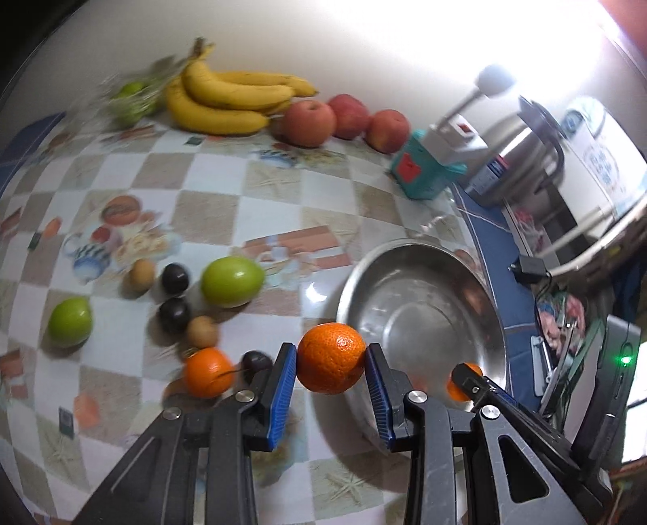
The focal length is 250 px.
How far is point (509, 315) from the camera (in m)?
0.330
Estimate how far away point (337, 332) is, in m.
0.119
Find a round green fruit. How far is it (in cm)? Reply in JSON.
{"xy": [232, 281], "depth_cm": 16.9}
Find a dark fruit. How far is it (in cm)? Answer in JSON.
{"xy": [174, 276], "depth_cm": 16.7}
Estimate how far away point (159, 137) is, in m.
0.230
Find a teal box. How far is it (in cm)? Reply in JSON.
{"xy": [421, 175], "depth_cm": 30.5}
